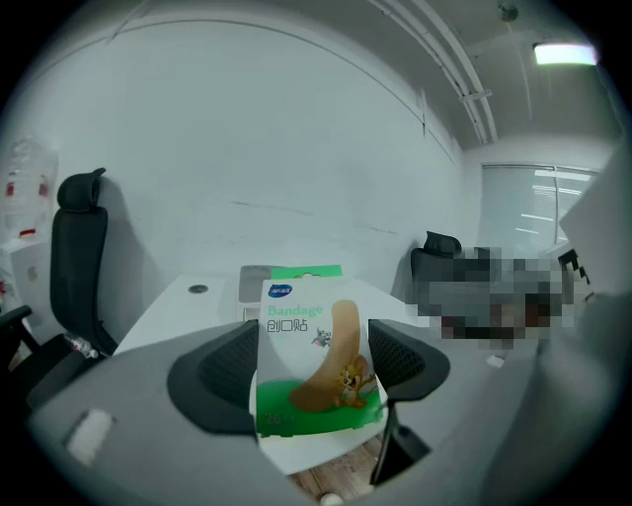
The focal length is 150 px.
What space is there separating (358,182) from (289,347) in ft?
2.68

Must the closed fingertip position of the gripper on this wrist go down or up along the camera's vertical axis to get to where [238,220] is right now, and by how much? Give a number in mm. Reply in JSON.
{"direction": "up", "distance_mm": 170}

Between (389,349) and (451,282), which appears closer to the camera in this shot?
(389,349)

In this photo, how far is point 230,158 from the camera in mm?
469

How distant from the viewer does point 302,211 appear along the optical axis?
25.32 inches

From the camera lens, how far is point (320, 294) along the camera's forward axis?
9.8 centimetres

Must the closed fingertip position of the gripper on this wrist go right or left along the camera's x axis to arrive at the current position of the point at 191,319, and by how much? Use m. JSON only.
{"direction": "left", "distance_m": 0.319}

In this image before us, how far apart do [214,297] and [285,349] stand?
452 millimetres

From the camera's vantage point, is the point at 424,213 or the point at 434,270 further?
the point at 424,213

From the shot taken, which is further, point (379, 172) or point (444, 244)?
point (444, 244)

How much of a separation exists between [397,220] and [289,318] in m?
1.04

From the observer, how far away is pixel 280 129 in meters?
0.52

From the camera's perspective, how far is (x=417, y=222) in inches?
40.94

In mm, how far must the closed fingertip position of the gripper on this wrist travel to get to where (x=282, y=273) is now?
50

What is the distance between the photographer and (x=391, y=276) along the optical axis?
3.340 feet

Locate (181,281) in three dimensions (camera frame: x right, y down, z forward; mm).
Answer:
(-499, 113, 434)

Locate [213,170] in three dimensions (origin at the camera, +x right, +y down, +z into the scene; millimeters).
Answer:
(-383, -301, 454)

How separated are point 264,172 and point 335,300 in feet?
1.98

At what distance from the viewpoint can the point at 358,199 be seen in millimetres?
755

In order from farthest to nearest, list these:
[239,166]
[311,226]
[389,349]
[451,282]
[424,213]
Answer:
[424,213]
[451,282]
[311,226]
[239,166]
[389,349]

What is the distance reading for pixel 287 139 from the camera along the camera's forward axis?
54.1 centimetres

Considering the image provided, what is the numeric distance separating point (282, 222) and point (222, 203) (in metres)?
0.25

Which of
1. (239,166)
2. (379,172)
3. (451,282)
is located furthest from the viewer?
(451,282)

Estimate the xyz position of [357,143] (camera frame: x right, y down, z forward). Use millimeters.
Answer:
(224, -575, 684)

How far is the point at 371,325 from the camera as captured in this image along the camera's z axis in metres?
0.08

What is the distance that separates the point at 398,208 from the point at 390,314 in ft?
2.40

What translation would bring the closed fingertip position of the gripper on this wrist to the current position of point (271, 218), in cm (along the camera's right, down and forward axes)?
(-19.4, -18.5, 48.2)
